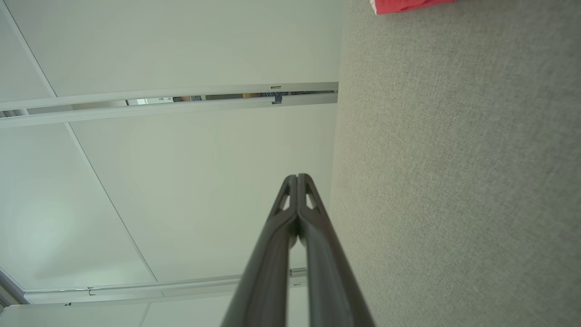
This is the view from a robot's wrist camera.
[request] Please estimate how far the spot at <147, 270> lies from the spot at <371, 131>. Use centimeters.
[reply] 147 centimeters
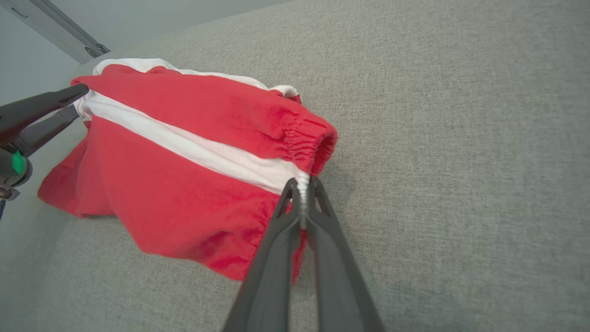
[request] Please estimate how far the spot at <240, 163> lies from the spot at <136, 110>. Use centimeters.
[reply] 11 centimeters
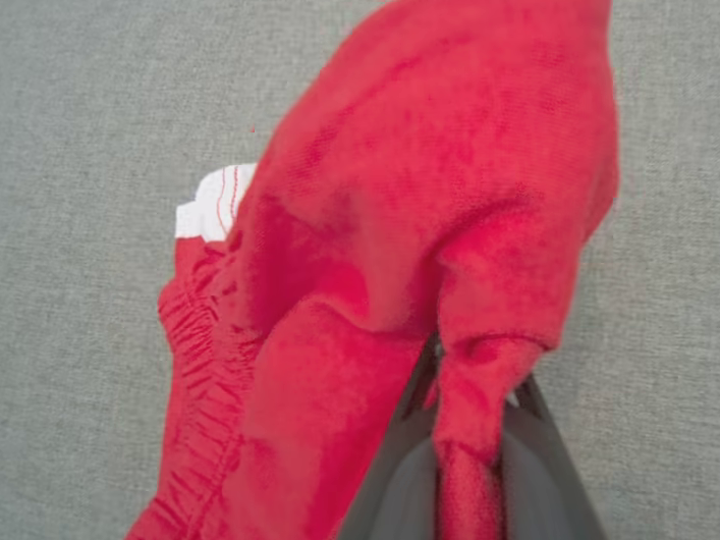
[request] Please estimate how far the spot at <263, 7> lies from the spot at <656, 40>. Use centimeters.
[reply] 17 centimeters
